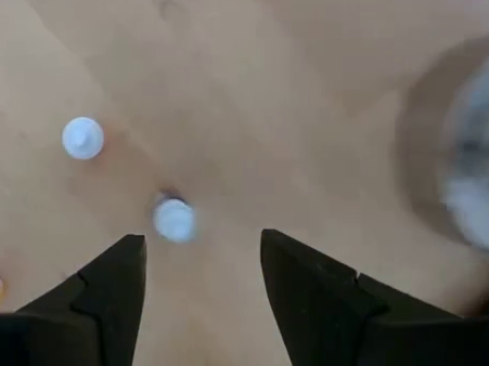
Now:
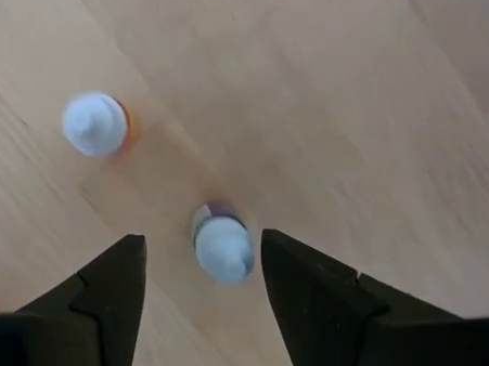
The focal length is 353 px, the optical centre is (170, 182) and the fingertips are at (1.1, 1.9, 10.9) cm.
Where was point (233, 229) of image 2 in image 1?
[181, 208]
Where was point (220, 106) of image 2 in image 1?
[167, 118]
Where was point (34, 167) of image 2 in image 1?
[31, 168]
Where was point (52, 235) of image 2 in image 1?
[48, 220]
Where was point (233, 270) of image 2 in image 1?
[182, 235]
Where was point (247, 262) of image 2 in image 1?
[192, 229]
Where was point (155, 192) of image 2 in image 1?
[123, 184]
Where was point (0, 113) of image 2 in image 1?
[4, 128]
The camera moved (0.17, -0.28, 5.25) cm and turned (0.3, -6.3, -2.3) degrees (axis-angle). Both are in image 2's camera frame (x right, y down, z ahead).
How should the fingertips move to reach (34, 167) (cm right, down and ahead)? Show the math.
Same point in image 1: (31, 168)
Lens distortion: small
With the camera's turn undone = (31, 168) rotated by (-0.3, 6.3, 2.3) degrees = (75, 166)
Disparity in x = 75 - 34 = 41 px
Pixels from centre = 75 - 170 = -95 px
Depth = (focal length · move right - pixels from centre · move ahead) / disparity = (353 · 0.17 - (-95) · 5.25) / 41 = (60.01 - (-498.75)) / 41 = 558.76 / 41 = 13.6 cm
Right of the camera = (x - centre x) · depth / focal length = (34 - 170) · 13.6 / 353 = -5.2 cm
Down from the camera = (y - centre y) · depth / focal length = (167 - 182) · 13.6 / 353 = -0.6 cm
From the fingertips = (right, down, depth) - fingertips = (-5.2, -0.6, 13.6) - (1.1, 1.9, 10.9) = (-6.3, -2.5, 2.7) cm
Would the fingertips close on that exact spot? no
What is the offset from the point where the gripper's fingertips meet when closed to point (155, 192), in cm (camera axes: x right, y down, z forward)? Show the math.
Same point in image 1: (123, 184)
Lens distortion: small
With the camera's turn undone = (123, 184) rotated by (-0.3, 6.3, 2.3) degrees = (162, 185)
Disparity in x = 162 - 155 = 7 px, too small to triangulate
Depth by eye ≈ 14.1 cm
Right of the camera = (x - centre x) · depth / focal length = (155 - 170) · 14.1 / 353 = -0.6 cm
Down from the camera = (y - centre y) · depth / focal length = (192 - 182) · 14.1 / 353 = 0.4 cm
From the fingertips = (right, down, depth) - fingertips = (-0.6, 0.4, 14.1) - (1.1, 1.9, 10.9) = (-1.7, -1.5, 3.2) cm
Would the fingertips close on that exact spot? no
